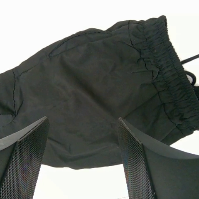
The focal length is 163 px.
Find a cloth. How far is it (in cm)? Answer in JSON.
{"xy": [89, 94], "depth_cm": 27.2}
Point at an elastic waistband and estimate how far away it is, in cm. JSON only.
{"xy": [168, 78], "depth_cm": 21.9}
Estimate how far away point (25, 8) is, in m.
0.309
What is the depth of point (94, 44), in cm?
24.6
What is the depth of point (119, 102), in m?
0.259
